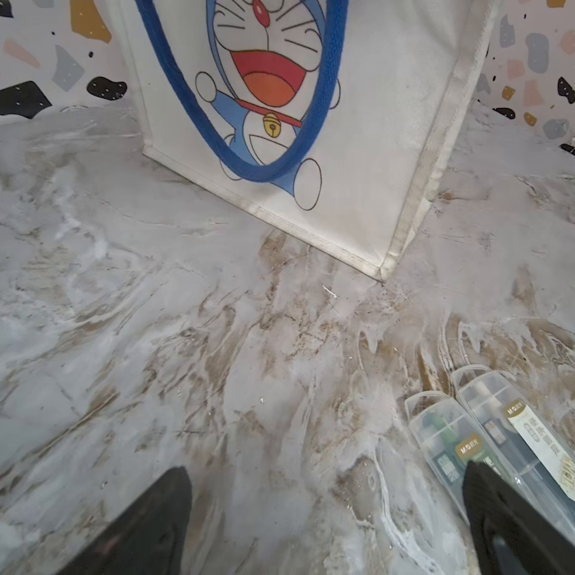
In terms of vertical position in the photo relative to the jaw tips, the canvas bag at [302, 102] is further up.
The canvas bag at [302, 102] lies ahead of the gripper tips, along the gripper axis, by 218 mm.
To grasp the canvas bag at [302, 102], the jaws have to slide left.
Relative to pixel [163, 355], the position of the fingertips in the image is lower.
